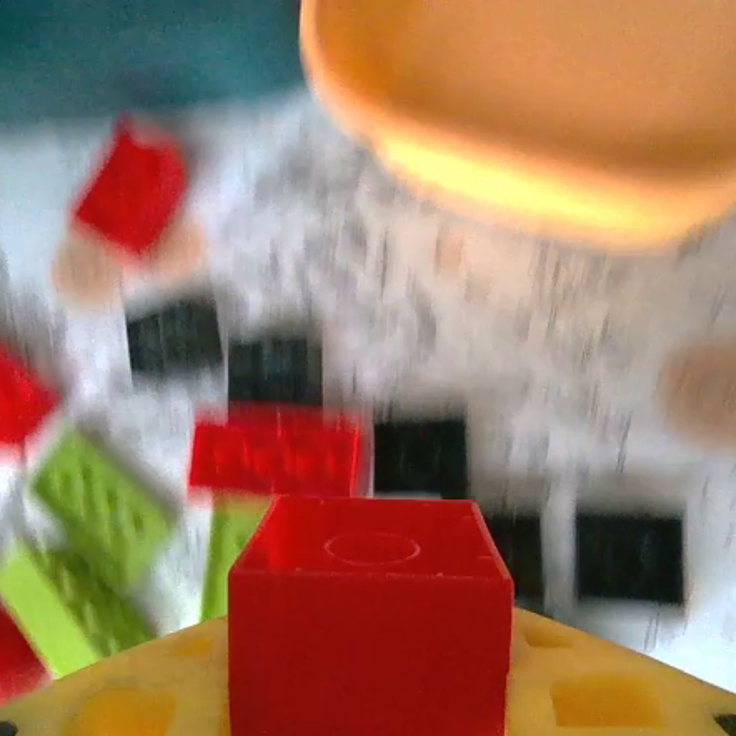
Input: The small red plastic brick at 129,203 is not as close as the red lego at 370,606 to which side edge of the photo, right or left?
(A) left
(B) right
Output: (B)
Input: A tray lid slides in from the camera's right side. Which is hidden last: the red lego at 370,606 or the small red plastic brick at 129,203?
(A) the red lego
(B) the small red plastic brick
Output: (B)
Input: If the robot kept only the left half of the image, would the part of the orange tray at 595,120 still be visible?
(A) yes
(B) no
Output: (B)
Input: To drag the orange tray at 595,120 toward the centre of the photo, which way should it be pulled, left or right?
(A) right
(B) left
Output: (B)
